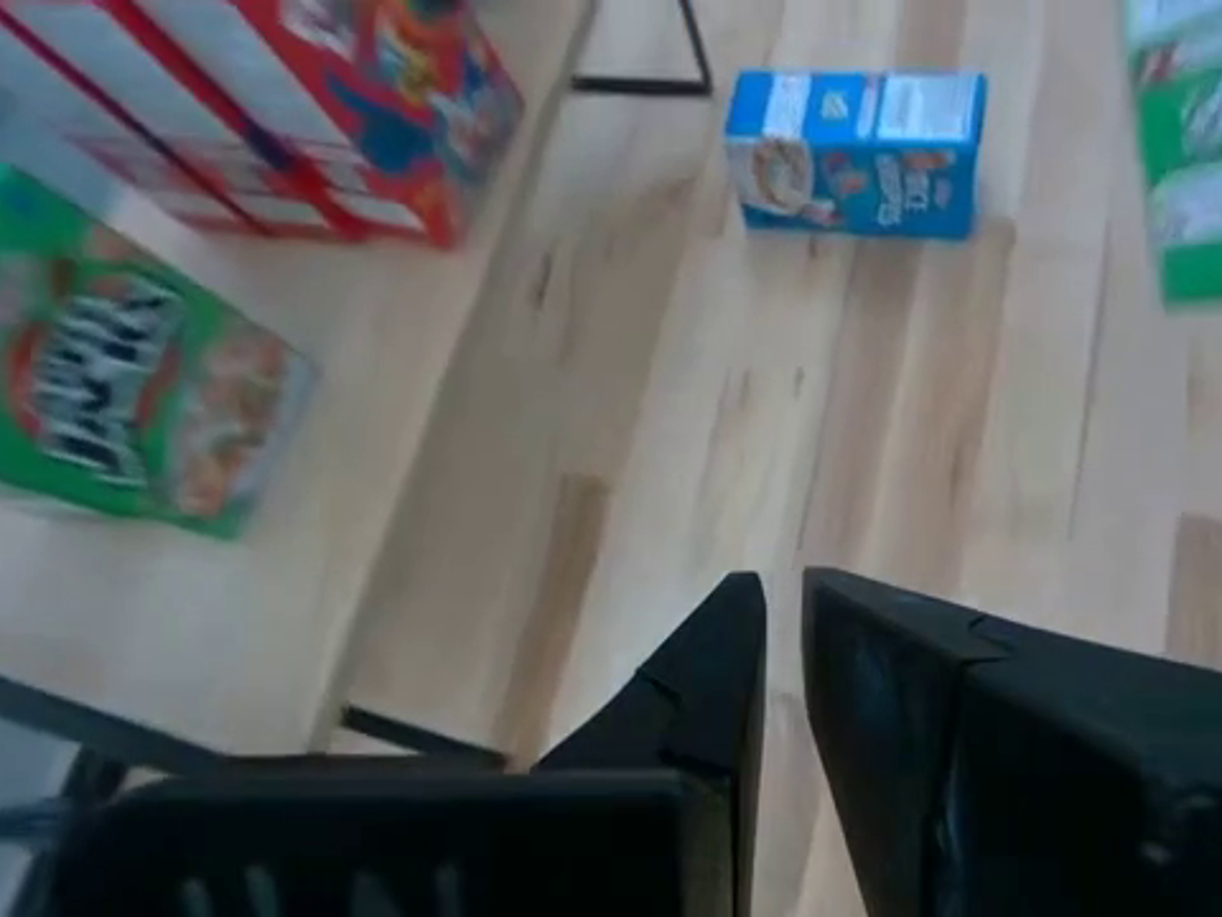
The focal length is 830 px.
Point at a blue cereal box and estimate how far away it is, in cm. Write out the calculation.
Location: (854, 143)
Edges: (729, 155), (976, 155)
Span in pixels = 976 - 729 = 247 px
Actual span ≈ 11.7 cm
Distance from the camera = focal length × actual span / span in pixels = 830 × 11.7 / 247 = 39.3 cm
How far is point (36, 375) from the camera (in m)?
0.22
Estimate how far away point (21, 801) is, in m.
0.43
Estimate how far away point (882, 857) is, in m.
0.07
